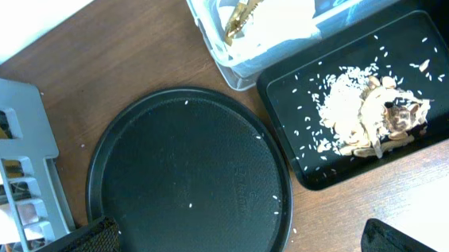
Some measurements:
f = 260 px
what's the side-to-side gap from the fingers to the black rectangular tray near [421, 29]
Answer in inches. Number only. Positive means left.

-10.1

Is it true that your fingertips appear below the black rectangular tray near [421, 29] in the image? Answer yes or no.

yes

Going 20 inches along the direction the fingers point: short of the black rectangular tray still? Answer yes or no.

no

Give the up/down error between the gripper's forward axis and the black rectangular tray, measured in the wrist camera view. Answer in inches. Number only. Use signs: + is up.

+2.3

